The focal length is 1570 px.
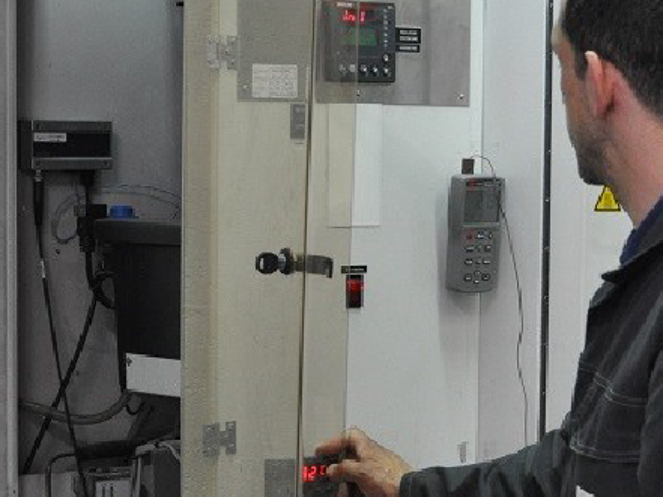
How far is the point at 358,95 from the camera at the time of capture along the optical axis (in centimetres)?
266

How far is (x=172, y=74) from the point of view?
11.7ft

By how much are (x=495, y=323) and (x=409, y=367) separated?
170mm

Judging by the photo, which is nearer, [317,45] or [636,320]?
[636,320]

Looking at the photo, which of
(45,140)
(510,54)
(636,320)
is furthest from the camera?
(45,140)

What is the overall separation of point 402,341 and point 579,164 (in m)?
1.13

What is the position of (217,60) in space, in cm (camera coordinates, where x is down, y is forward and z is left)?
(-31, 258, 19)

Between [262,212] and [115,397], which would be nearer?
[262,212]

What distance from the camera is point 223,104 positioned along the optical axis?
2.59 m

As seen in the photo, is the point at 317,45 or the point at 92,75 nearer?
the point at 317,45

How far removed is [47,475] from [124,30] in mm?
994

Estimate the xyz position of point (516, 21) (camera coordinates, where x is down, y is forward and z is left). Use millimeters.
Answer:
(-388, 2670, -316)

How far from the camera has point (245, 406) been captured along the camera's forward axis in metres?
2.54

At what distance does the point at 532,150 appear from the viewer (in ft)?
8.69

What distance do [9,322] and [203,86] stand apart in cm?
91

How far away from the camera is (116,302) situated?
3.36 m

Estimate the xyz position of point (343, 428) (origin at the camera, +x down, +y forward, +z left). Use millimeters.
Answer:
(279, 2423, -19)

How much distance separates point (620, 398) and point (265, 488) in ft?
3.53

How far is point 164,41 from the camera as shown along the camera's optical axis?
3.57 m

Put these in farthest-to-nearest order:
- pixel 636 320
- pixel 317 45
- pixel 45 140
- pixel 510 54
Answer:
pixel 45 140 → pixel 510 54 → pixel 317 45 → pixel 636 320

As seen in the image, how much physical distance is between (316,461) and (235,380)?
260 mm

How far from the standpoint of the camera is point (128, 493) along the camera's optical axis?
3547mm

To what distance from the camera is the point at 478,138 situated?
2.76 m
